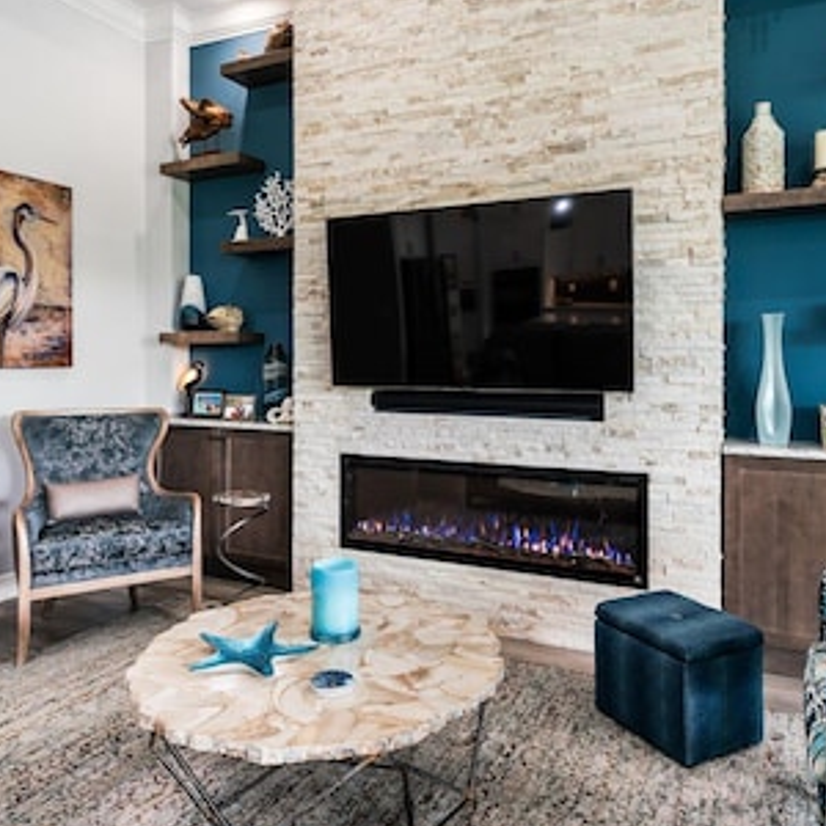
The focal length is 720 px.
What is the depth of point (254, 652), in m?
1.92
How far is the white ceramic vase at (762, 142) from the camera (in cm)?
305.1
